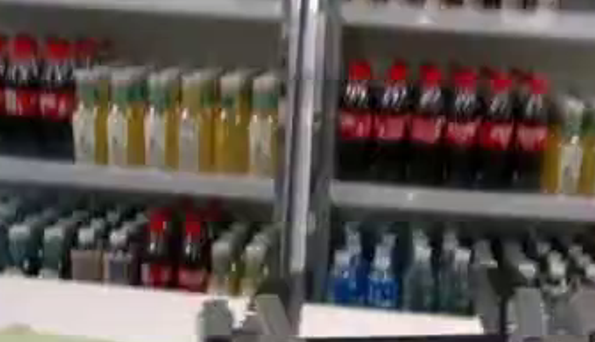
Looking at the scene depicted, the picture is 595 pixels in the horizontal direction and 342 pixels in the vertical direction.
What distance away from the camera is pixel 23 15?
155.6cm

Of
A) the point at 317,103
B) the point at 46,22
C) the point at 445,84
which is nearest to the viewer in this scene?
the point at 317,103

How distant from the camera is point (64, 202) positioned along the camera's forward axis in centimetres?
152.3

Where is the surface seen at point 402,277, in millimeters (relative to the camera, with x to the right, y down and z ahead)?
(221, 221, 1206)

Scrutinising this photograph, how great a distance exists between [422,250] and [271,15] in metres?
0.562

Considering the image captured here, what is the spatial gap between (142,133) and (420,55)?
66.8 centimetres

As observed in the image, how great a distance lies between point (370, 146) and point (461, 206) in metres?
0.221

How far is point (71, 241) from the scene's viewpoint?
1.339 metres

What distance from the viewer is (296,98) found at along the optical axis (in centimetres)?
107.8

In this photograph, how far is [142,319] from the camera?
0.445 meters

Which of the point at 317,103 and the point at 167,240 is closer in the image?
the point at 317,103

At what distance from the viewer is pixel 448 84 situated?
120.7 cm

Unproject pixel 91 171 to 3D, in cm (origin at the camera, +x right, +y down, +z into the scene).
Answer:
(-41.1, 0.0, 125.0)

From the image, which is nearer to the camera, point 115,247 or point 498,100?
point 498,100

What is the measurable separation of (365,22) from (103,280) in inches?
30.10

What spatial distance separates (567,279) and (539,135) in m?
0.309

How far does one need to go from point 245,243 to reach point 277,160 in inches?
9.14

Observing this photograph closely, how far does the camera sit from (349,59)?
1.430m

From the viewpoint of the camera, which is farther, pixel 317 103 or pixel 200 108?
pixel 200 108

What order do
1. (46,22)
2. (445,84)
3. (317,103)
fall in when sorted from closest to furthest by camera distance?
(317,103)
(445,84)
(46,22)

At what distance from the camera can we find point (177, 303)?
47.3 cm

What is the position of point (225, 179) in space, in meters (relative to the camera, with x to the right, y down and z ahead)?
(-0.139, 0.018, 1.210)

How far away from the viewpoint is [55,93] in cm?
127.3
